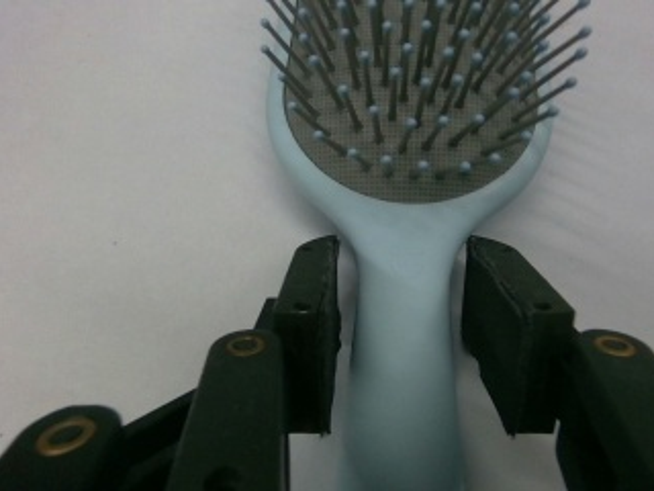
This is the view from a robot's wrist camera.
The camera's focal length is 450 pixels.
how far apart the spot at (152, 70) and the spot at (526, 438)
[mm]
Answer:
144 mm
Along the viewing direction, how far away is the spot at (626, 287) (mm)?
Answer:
108 mm
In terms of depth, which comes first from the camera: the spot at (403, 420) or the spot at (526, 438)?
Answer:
The spot at (403, 420)
